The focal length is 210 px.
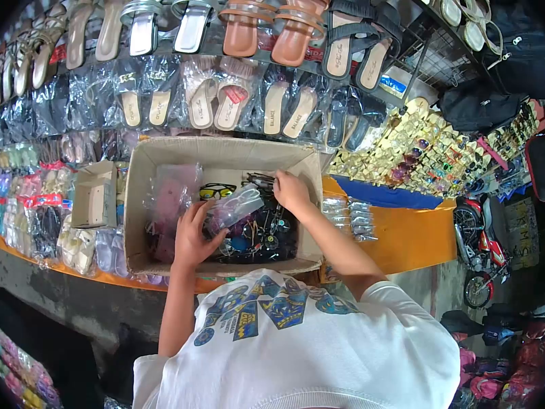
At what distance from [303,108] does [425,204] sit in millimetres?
1210

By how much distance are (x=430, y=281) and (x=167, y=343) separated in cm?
266.4

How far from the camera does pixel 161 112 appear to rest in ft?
1.508

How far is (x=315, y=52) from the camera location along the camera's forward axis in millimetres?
430

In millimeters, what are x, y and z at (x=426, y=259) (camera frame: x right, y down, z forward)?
(1070, 375, 1131)

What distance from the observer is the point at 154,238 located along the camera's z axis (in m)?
0.563

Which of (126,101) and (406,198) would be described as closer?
(126,101)

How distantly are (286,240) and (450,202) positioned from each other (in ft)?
5.088

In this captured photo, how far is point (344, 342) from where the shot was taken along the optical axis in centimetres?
17.7

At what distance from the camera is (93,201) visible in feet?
1.896

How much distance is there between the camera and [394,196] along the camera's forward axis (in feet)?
3.675

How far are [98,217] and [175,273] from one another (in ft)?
1.545

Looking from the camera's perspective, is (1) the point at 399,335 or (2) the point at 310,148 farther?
(2) the point at 310,148

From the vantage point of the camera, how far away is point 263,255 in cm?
64.7

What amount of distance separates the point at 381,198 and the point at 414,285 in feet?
4.522

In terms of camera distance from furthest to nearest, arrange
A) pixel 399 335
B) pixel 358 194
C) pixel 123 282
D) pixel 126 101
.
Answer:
1. pixel 358 194
2. pixel 123 282
3. pixel 126 101
4. pixel 399 335

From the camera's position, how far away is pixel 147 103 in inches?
16.69

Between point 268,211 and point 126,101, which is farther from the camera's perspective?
point 268,211

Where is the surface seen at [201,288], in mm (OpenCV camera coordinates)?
(-279, 325, 740)

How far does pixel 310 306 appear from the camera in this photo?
24.8cm

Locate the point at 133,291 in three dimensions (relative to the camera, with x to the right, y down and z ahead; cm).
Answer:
(-102.6, 63.2, 120.0)

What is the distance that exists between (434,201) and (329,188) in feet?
3.059

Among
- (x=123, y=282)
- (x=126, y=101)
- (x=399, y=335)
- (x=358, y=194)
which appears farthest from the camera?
(x=358, y=194)
